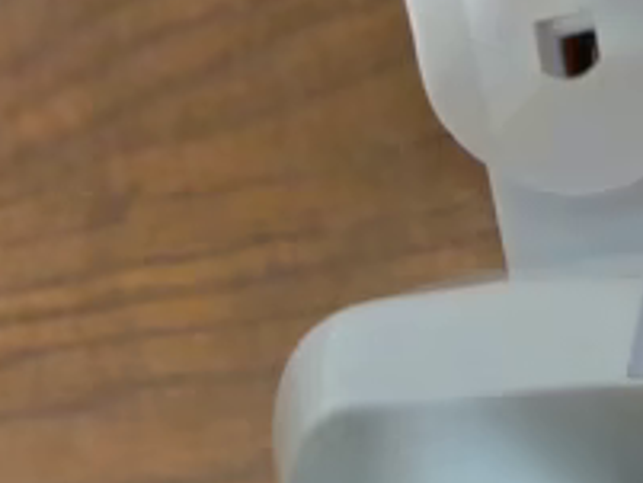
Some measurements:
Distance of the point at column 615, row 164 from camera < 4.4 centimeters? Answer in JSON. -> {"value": false}
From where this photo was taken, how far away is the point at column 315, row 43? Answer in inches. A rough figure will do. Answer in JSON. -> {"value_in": 6}
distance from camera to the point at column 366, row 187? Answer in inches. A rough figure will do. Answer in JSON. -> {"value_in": 6}
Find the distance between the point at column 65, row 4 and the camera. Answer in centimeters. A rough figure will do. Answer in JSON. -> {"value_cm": 18}
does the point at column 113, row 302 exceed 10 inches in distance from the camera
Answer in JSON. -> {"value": false}
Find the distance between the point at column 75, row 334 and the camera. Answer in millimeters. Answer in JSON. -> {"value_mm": 189}
